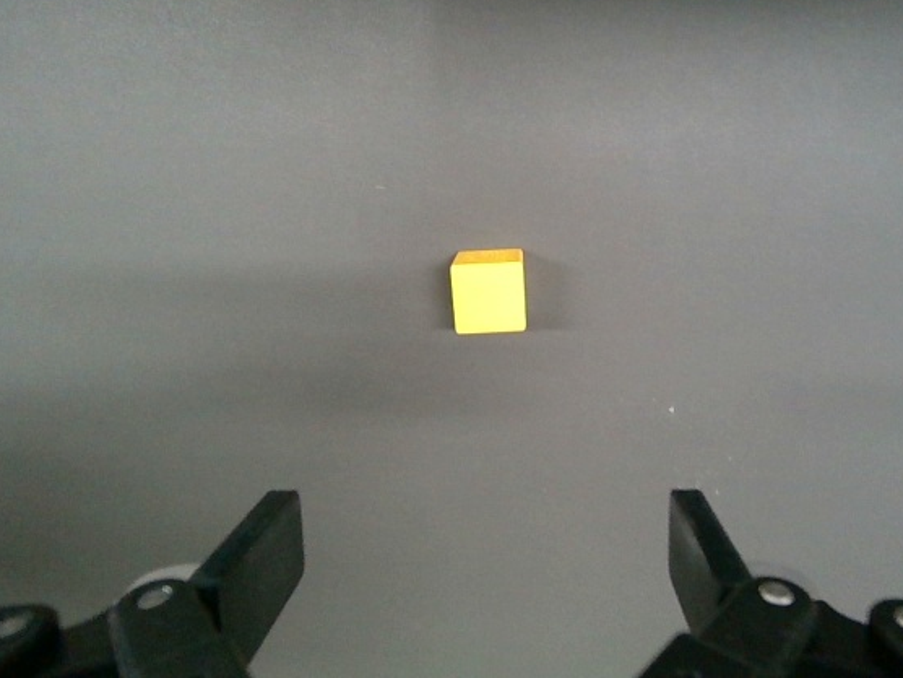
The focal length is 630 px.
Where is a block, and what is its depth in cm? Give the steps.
Position in the image: (489, 304)
Edges: (451, 293), (526, 289)
Span in the image = √((526 - 451)² + (293 - 289)²) = 75 px
Physical span ≈ 5.2 cm
Depth = focal length · physical span / span in the image = 630 · 5.2 / 75 = 43.7 cm
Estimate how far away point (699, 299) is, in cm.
48.9
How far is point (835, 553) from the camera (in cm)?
54.5
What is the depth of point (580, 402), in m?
0.510
